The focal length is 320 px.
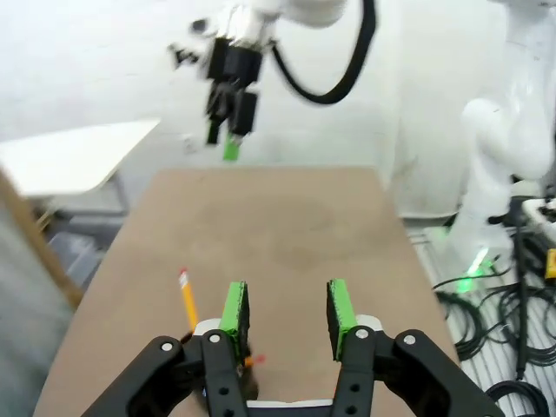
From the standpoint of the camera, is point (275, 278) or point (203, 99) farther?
point (203, 99)

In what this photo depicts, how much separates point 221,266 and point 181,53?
34.5 cm

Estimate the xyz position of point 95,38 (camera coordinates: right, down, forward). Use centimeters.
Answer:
(-101.9, -97.5, 136.5)

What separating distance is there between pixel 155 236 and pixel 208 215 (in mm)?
121

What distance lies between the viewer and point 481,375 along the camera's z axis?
1.479 feet

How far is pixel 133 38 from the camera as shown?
138.8cm

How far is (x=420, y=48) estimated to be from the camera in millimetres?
1337

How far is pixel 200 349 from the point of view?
0.101 meters

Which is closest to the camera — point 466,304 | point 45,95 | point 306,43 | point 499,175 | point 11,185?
point 11,185

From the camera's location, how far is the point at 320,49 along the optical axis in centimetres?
143.4

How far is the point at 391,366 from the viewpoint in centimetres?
9.7

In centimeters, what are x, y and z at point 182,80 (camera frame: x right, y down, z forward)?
(-51.3, -70.9, 153.8)

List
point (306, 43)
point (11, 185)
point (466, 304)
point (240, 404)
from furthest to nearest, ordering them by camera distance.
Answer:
point (306, 43), point (466, 304), point (11, 185), point (240, 404)

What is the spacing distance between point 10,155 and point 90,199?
38.02 inches

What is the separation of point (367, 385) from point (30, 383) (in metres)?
0.523

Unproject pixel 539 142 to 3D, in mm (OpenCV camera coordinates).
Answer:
(467, -124, 409)

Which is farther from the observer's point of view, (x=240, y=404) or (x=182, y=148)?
(x=182, y=148)

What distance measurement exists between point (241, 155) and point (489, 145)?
4.712ft

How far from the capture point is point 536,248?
26.51 inches

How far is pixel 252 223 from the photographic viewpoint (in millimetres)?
627

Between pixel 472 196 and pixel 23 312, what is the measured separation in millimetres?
869

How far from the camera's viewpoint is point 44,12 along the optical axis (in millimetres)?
1211

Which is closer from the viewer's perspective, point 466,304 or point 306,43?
point 466,304
